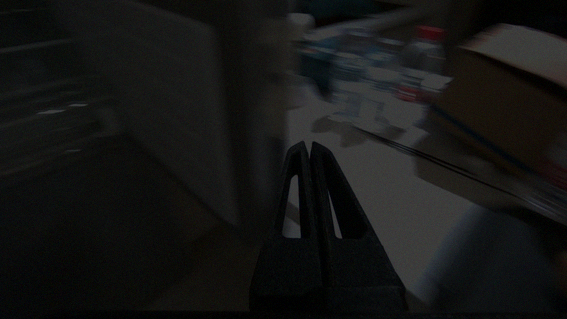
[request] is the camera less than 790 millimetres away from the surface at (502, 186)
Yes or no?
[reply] Yes
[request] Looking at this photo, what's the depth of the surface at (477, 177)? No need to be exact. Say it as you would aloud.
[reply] Five hundred twenty-five millimetres
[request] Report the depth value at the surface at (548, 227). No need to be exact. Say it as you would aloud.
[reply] Four hundred forty millimetres
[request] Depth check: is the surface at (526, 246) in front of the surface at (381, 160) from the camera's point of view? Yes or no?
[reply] Yes
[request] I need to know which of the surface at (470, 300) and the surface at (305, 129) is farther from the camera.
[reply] The surface at (305, 129)
